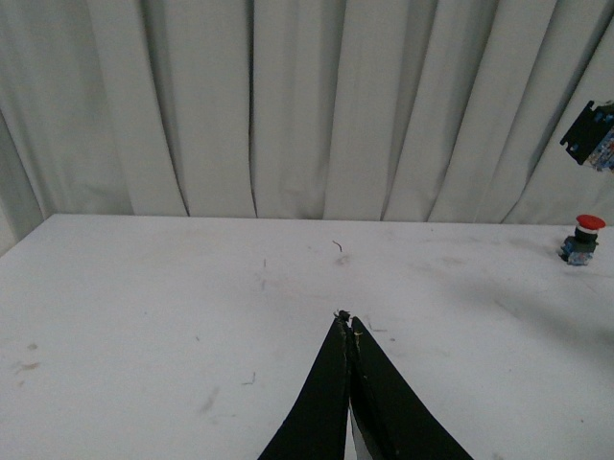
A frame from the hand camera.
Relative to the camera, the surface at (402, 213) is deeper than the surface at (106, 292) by 18.4 centimetres.
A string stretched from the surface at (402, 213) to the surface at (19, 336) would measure 58.6 centimetres.
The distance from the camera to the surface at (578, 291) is 55.0 centimetres.
